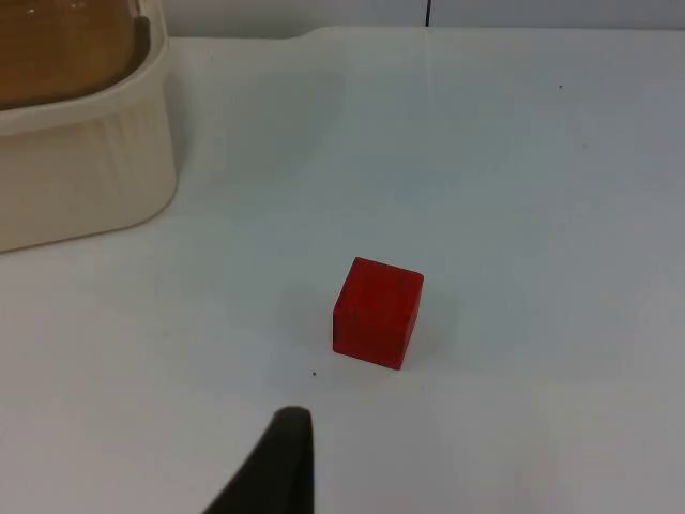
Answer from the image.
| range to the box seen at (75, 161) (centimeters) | 45.4 |
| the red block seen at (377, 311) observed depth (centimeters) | 41.0 |
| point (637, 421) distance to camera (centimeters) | 41.6 |
